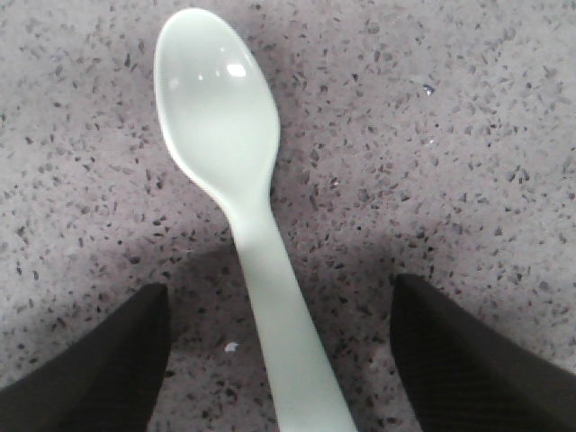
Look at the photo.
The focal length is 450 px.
Question: Lateral offset, tool tip to the spoon?
Answer: left 1.9 cm

Question: What's the along-axis gap between the gripper tips and the spoon?
Answer: approximately 3.8 cm

Question: wrist view, how much up or down to line the jaws with the spoon?
Answer: up 4.9 cm

